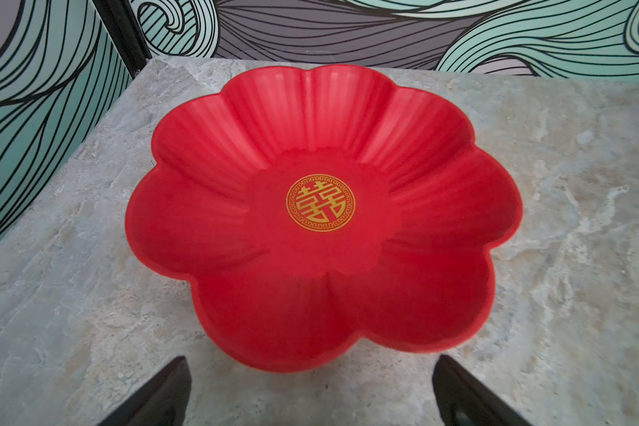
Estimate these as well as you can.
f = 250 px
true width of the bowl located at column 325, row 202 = 21.8 cm.
